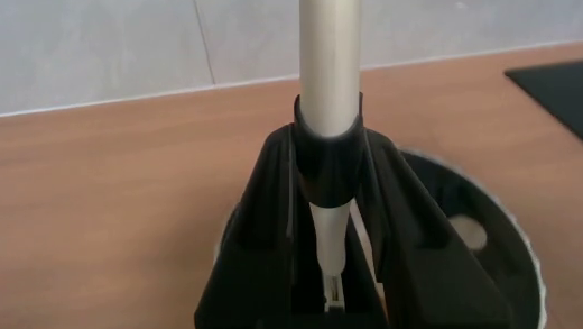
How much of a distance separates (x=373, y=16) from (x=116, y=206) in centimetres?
49.7

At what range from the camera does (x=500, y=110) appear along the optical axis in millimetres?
563

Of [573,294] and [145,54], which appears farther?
[145,54]

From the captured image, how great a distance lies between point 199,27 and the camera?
59.8cm

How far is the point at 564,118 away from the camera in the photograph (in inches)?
21.22

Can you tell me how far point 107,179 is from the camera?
0.47 metres

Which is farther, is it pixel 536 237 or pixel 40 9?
pixel 40 9

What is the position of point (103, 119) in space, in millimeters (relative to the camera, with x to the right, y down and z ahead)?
(-293, -70, 573)

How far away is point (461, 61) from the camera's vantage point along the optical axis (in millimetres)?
684

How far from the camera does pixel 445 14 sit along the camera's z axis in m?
0.63

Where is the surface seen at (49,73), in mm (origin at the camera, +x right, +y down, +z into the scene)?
(-409, -154, 619)

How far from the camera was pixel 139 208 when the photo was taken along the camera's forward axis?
1.424 ft

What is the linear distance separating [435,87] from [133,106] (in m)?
0.51

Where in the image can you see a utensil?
[329, 28]

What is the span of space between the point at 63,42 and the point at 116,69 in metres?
0.08

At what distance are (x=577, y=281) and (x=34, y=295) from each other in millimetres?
532

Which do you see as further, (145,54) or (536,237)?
(145,54)

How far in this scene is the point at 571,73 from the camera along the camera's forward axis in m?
0.64
